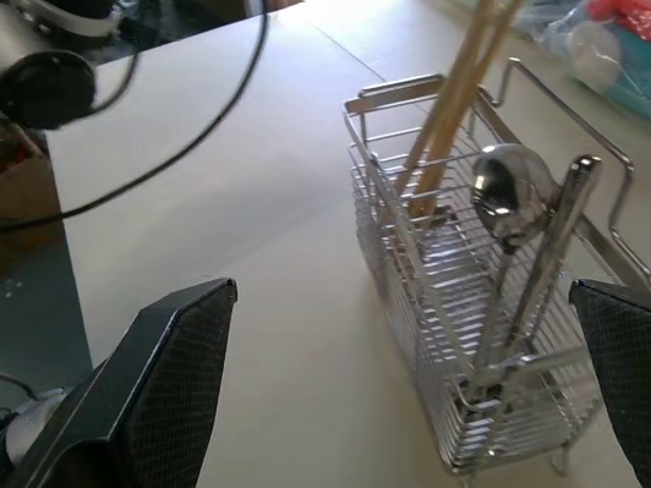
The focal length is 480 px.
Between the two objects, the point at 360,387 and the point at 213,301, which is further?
the point at 360,387

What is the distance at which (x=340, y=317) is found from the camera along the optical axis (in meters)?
0.37

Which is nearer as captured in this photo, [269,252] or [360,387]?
[360,387]

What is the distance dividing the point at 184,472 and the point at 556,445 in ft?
0.83

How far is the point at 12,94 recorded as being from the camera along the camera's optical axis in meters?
0.28

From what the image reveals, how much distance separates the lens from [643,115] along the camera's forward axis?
1.541 ft

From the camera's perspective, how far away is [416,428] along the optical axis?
0.975ft

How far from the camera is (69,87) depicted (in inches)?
11.75

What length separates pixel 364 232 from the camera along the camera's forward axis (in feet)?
1.24

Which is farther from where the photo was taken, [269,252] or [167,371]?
[269,252]

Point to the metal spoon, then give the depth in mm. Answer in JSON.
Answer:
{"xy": [508, 187], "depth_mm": 215}

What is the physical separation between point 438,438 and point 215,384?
0.777 feet

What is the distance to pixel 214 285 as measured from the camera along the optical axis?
94 mm

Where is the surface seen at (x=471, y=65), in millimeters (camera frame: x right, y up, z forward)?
(93, 114, 308)

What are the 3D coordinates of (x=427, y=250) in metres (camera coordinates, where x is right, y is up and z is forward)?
(0.083, -0.005, 0.394)

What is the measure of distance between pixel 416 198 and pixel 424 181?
12mm

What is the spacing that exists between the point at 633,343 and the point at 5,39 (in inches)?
13.10

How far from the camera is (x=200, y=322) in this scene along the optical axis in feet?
0.27
